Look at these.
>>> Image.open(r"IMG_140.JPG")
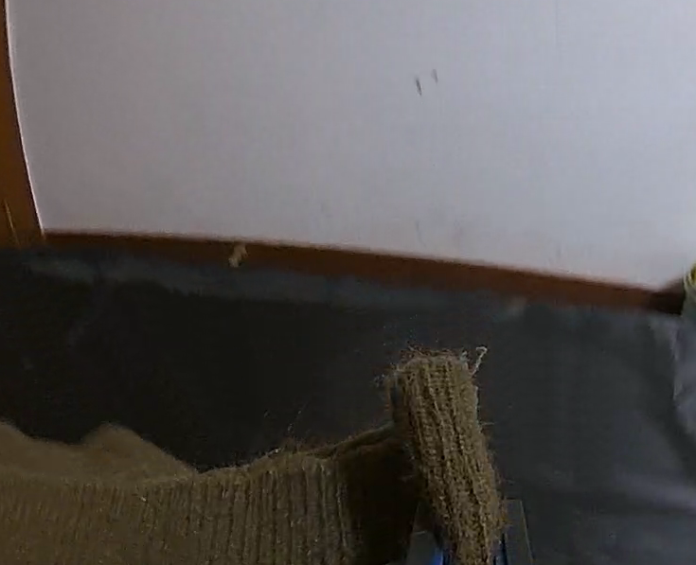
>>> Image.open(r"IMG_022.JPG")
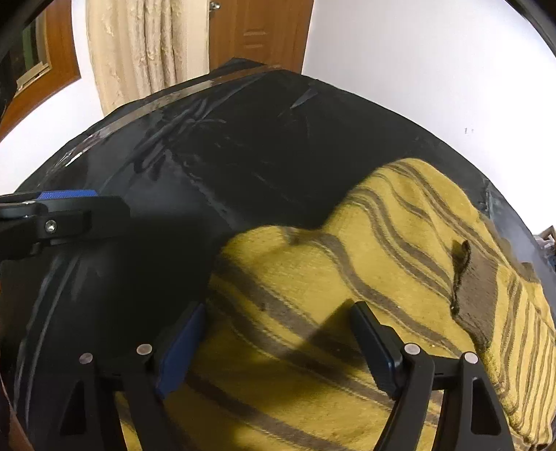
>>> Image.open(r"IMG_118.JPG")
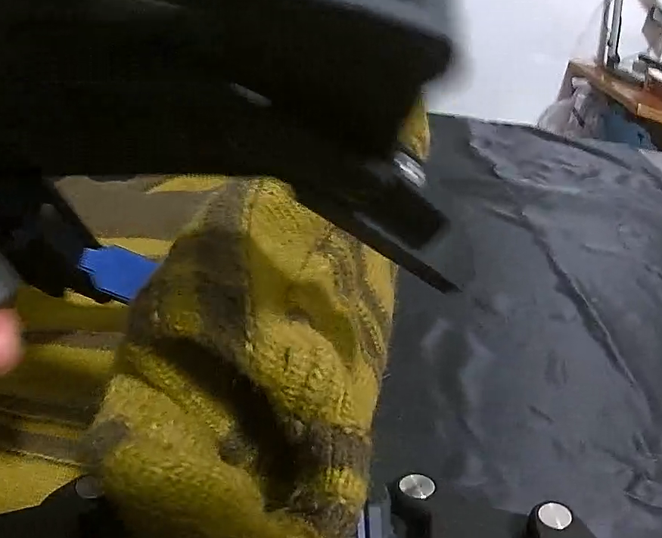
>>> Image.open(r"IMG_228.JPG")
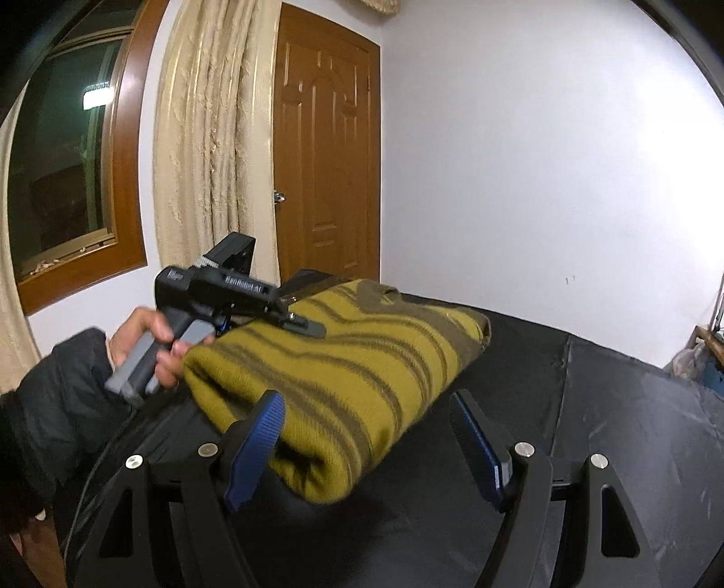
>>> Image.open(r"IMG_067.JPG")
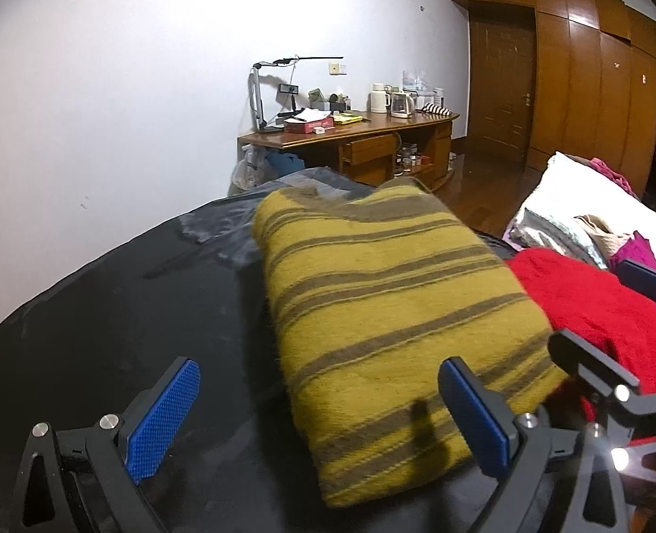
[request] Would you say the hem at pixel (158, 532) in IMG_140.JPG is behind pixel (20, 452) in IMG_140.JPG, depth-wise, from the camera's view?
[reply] no
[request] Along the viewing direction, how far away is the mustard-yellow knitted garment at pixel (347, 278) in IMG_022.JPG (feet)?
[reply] 0.4ft, roughly.
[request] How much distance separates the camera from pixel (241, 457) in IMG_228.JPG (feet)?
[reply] 0.2ft.
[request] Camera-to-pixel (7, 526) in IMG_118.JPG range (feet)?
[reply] It's 0.2ft away.
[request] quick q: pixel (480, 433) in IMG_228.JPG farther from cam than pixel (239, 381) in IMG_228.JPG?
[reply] no
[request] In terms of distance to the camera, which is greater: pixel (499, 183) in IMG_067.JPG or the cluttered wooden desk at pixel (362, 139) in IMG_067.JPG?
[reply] Looks like pixel (499, 183) in IMG_067.JPG.
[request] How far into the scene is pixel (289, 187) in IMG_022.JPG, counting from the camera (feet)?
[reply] It's about 0.6ft away.
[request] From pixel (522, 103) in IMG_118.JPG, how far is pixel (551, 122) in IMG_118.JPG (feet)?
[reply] ~0.4ft
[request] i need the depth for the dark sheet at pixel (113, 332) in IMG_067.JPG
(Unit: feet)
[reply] Depth: 0.8ft.
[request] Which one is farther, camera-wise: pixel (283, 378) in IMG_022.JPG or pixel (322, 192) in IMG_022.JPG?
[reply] That's pixel (322, 192) in IMG_022.JPG.
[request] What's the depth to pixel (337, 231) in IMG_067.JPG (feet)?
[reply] That's 0.7ft.
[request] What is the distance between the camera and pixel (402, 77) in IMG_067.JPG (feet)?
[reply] It's roughly 6.9ft from the lens.
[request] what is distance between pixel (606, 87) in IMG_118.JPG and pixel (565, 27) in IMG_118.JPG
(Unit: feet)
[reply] Around 1.1ft, point to point.
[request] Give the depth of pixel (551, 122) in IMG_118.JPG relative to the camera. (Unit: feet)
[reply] Looks like 5.0ft.
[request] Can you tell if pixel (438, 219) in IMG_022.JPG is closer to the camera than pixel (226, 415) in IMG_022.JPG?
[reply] no
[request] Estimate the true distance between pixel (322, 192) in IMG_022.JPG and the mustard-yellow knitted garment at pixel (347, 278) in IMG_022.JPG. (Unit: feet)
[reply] Around 0.3ft, point to point.
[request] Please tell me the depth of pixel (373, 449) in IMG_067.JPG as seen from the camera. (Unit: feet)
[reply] Its depth is about 0.3ft.
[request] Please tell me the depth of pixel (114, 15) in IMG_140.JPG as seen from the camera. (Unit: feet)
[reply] I'd say 4.3ft.
